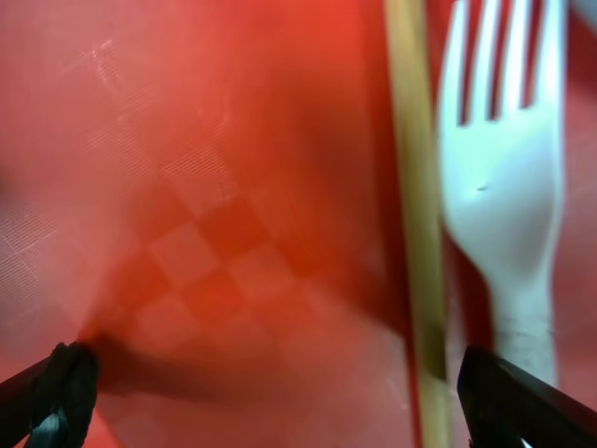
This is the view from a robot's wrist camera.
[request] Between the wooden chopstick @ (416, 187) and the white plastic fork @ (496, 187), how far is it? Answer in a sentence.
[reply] The segment joining the white plastic fork @ (496, 187) and the wooden chopstick @ (416, 187) has a length of 0.7 inches.
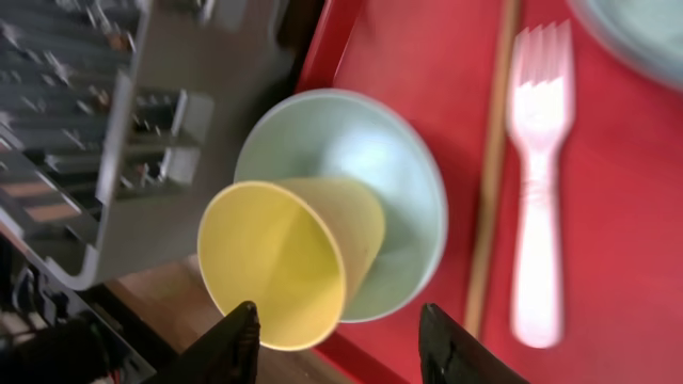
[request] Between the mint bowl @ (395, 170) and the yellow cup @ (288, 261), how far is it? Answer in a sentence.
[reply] The segment joining the yellow cup @ (288, 261) and the mint bowl @ (395, 170) has a length of 3.1 inches.
